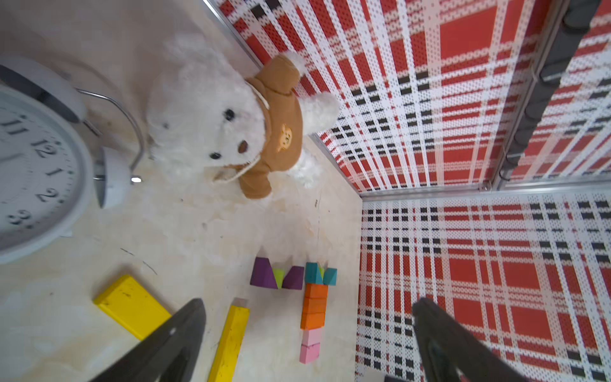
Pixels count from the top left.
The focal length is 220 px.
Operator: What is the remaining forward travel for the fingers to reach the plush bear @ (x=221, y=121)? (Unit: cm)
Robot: 17 centimetres.
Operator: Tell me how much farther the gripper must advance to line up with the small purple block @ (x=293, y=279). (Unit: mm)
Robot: 242 millimetres.
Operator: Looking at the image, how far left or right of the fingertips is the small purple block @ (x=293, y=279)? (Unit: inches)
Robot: Left: 1 inch.
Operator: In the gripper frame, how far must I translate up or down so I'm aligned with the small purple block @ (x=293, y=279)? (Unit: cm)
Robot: You'd move 25 centimetres down.
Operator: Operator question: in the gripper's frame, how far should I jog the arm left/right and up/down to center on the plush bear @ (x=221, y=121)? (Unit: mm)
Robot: It's 90 millimetres left and 46 millimetres up.
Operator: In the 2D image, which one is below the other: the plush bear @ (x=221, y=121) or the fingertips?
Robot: In the 2D image, the fingertips are below the plush bear @ (x=221, y=121).
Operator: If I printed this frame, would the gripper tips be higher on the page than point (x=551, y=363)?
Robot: Yes.
